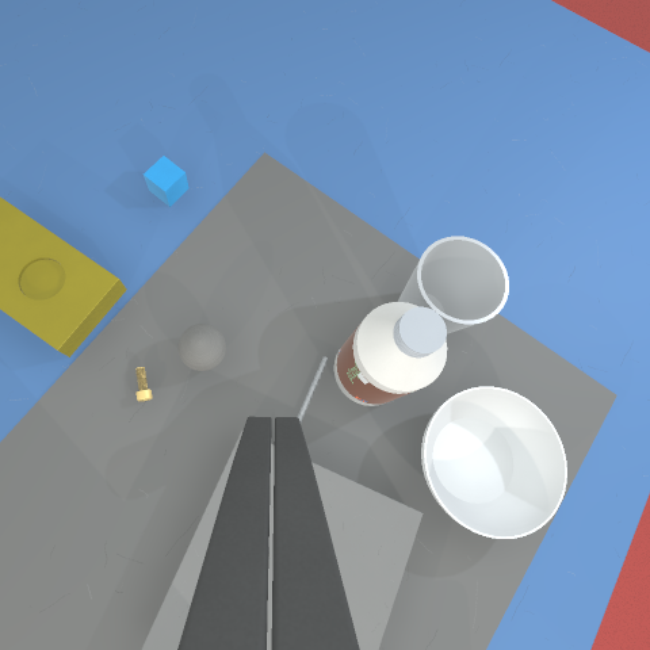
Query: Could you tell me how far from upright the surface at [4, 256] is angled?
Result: around 90°
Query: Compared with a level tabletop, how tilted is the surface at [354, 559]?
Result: around 0°
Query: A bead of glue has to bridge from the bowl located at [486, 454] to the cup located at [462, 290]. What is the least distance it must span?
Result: around 0.05 metres
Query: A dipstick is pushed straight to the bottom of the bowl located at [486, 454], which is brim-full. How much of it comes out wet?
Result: around 0.04 metres
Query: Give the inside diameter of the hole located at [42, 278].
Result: around 0.04 metres
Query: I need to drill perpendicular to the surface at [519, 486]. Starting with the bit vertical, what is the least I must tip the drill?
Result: around 49°
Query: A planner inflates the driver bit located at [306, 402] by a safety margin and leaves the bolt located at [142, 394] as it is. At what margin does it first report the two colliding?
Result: around 0.12 metres
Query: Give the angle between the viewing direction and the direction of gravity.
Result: around 18°
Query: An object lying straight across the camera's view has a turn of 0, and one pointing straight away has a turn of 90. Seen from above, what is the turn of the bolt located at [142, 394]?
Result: around 76°
